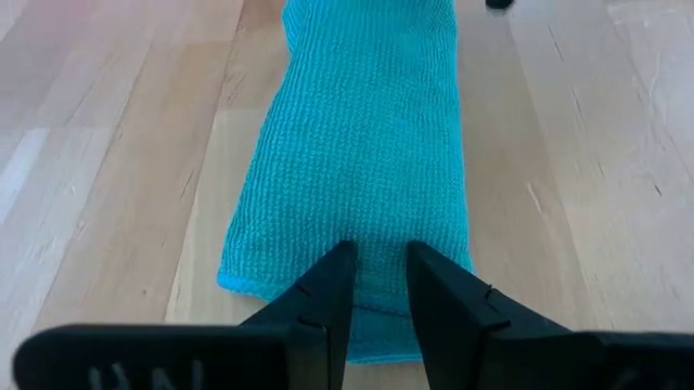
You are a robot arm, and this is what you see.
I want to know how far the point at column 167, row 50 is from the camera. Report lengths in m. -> 0.187 m
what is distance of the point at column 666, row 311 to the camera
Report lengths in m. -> 0.108 m
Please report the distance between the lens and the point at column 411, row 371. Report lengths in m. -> 0.107 m
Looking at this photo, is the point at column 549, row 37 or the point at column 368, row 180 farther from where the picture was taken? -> The point at column 549, row 37
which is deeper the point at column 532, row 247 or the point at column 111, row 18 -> The point at column 111, row 18
